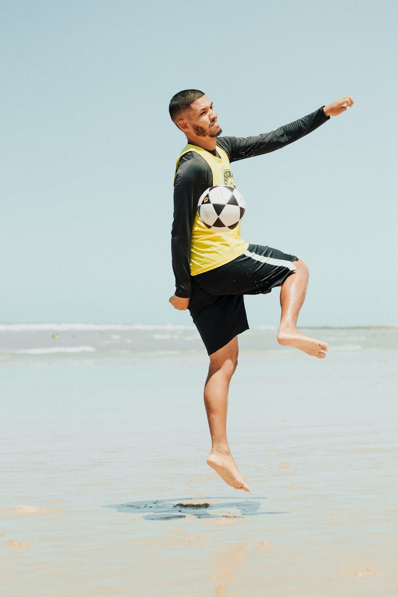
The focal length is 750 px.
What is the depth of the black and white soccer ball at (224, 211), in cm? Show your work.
Edge pixels: (197, 208), (245, 208)
True span ~ 24.3 cm
Span in the image = 245 - 197 = 48 px
Depth = focal length * true span / span in the image = 750 * 24.3 / 48 = 379.7 cm
